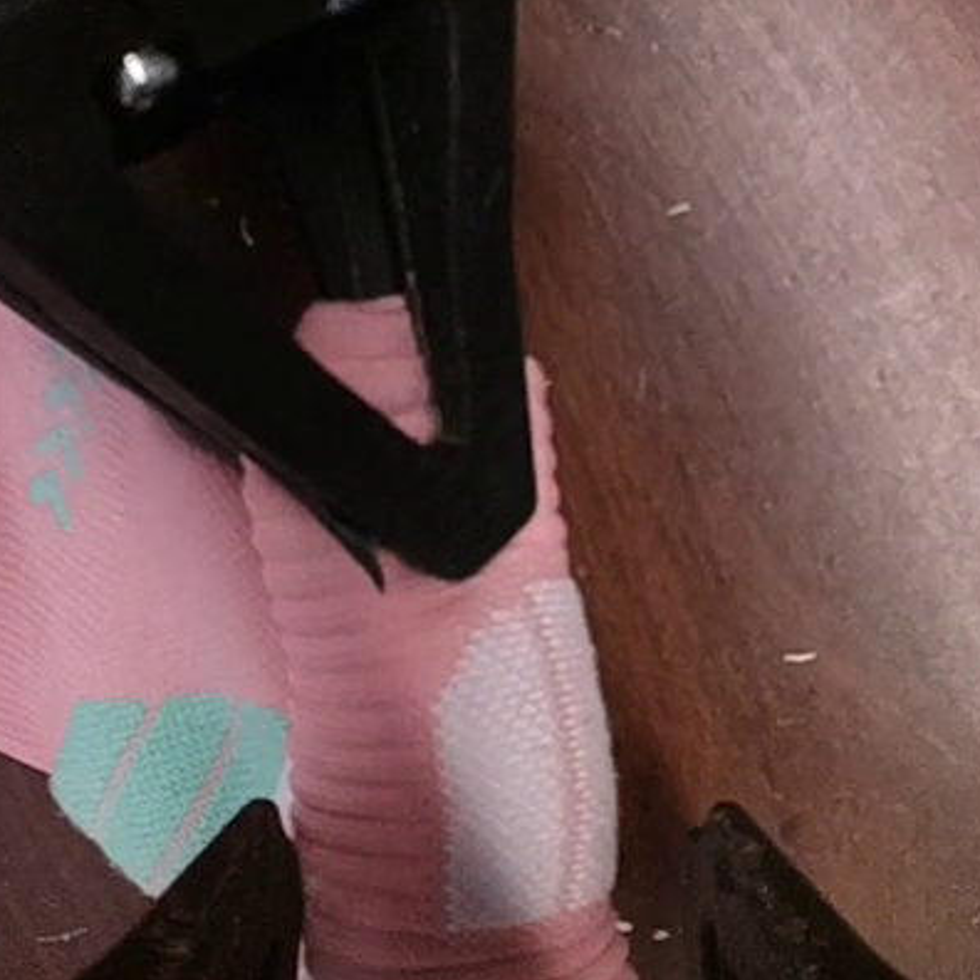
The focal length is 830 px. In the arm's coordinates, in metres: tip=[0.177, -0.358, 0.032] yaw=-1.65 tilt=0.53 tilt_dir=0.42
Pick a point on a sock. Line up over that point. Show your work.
Sock: pixel (451, 768)
Spot straight below the gripper: (491, 847)
Error right in the image ≈ -0.002 m
Error up in the image ≈ 0.015 m
Image right, in the arm's axes = (cos(yaw), sin(yaw)) = (cos(-1.65), sin(-1.65)) = (-0.079, -0.997)
Image up, in the arm's axes = (-sin(yaw), cos(yaw)) = (0.997, -0.079)
Move = error right * image right + error up * image up = -0.002 * (-0.079, -0.997) + 0.015 * (0.997, -0.079) = (0.015, 0.001) m
Goal = tip + move = (0.177, -0.358) + (0.015, 0.001) = (0.192, -0.357) m
Length of the move = sqrt(0.015^2 + 0.001^2) = 0.015 m
Lined up before moving (within 0.02 m)? 0.015 < 0.02, so yes
